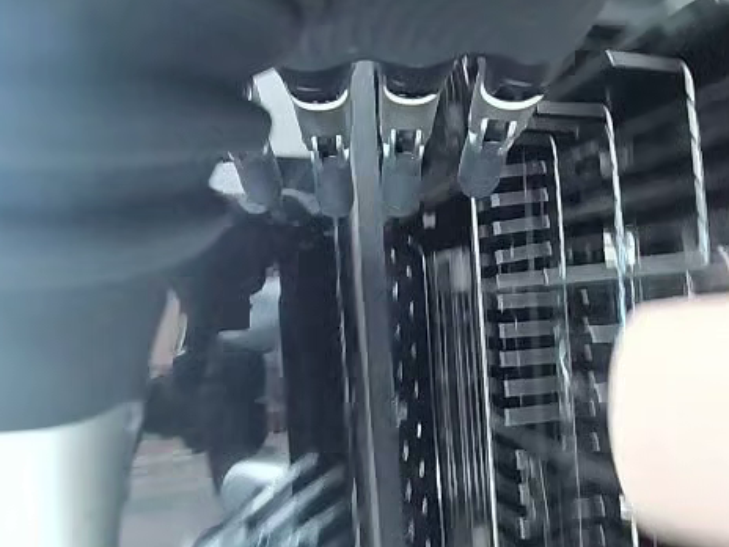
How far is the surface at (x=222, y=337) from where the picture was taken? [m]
0.193 m
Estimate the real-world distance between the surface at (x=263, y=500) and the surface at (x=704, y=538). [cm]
14.9 cm
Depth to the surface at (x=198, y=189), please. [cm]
8.2 cm
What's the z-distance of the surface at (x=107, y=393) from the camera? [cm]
9.3 cm
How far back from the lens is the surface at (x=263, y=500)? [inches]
7.6 in
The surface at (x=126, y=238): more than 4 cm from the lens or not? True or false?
true
